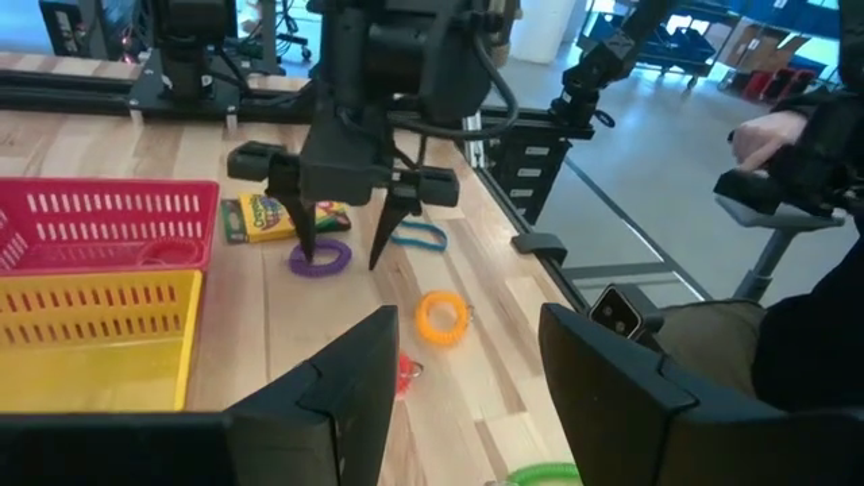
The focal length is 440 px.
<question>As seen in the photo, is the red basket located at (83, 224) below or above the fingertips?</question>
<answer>above</answer>
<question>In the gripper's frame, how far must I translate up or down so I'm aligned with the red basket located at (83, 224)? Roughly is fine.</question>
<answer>5 centimeters down</answer>
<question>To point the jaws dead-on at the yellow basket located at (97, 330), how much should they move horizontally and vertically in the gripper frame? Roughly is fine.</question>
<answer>23 centimeters to the left / 9 centimeters down</answer>
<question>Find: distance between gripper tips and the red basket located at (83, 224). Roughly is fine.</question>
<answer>38 centimeters</answer>
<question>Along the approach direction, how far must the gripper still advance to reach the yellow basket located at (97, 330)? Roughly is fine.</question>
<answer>15 centimeters</answer>
